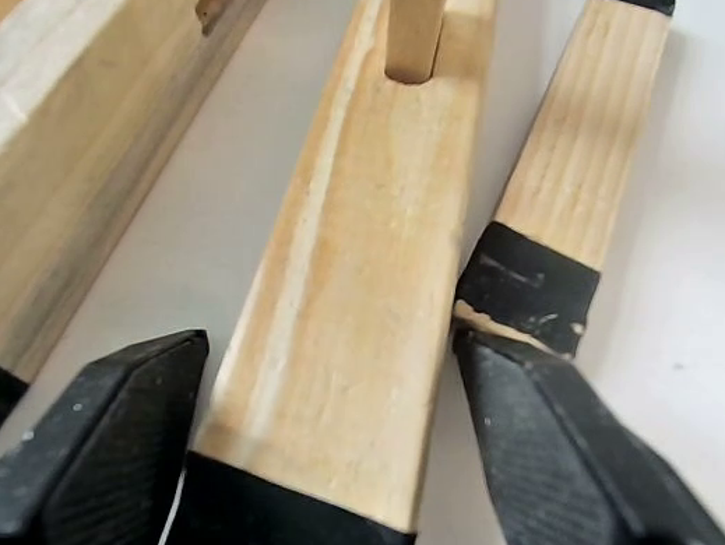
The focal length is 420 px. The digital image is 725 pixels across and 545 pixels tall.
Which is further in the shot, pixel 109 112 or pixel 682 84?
pixel 682 84

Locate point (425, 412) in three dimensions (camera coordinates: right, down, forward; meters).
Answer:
(0.011, 0.025, 0.073)

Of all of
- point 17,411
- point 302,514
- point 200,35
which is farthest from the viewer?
point 200,35

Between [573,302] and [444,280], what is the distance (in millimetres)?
33

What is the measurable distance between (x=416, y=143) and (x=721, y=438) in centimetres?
9.5

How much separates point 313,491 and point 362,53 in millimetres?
97

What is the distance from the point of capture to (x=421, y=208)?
3.52 inches

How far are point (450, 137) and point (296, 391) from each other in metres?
0.066

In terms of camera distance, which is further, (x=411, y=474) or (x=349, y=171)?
(x=349, y=171)

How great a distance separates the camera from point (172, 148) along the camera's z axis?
0.122 metres

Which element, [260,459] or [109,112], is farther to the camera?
[109,112]

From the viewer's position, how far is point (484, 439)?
0.273 ft

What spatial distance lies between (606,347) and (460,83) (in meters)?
0.073

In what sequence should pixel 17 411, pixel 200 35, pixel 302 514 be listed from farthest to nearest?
1. pixel 200 35
2. pixel 17 411
3. pixel 302 514

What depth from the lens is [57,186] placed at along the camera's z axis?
0.085m

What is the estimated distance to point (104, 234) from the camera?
4.04 inches

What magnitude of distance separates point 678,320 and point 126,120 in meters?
0.142

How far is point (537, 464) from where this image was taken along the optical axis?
0.063 metres

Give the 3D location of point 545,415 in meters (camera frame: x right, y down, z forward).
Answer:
(0.027, 0.021, 0.062)

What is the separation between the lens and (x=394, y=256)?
0.085m

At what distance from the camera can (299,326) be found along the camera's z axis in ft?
0.263

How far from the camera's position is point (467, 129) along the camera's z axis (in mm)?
102

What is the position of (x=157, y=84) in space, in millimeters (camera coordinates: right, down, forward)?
(-52, -47, 111)
